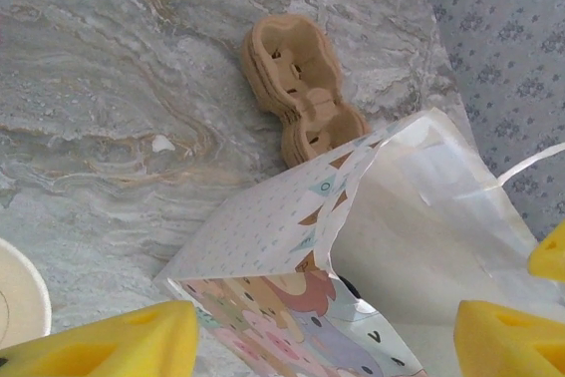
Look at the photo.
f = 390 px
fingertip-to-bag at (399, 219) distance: 21.3 cm
